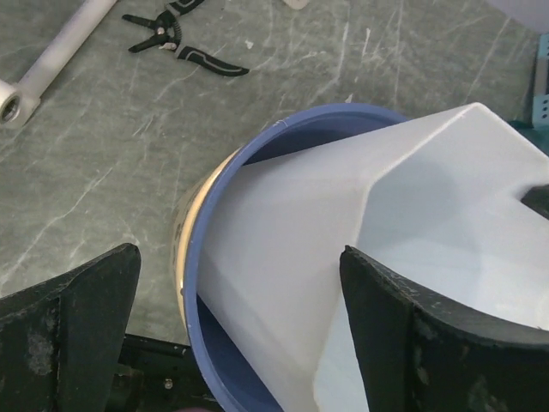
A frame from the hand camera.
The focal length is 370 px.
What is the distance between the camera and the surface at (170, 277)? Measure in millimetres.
494 mm
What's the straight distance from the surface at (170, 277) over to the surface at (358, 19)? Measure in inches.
19.4 in
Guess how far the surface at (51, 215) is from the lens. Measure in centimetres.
44.1 cm
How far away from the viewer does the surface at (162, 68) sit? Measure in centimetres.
48.8 cm
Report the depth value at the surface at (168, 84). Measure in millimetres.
492 mm
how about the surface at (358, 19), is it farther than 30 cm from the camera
yes
